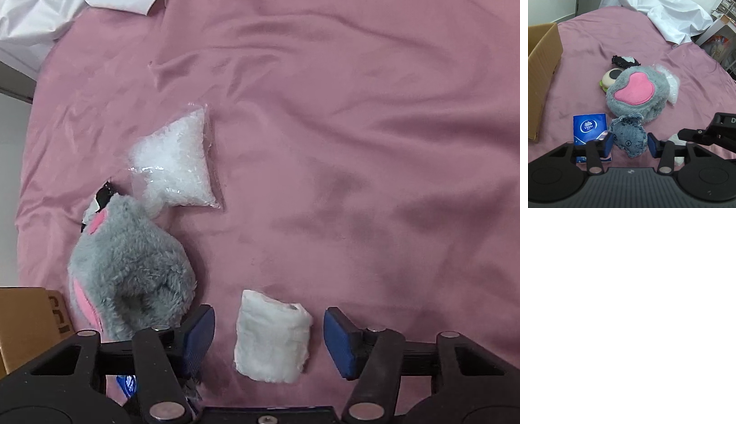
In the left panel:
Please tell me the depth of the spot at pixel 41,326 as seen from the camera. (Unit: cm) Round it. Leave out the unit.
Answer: 28
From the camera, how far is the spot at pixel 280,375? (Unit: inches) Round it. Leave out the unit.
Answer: 6
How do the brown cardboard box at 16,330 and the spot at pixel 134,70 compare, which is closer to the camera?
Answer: brown cardboard box at 16,330
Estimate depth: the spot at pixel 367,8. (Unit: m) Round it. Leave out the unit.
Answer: 0.18
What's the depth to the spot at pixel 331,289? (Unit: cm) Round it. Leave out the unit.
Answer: 16
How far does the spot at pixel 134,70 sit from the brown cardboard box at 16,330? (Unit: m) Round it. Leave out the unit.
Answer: 0.28
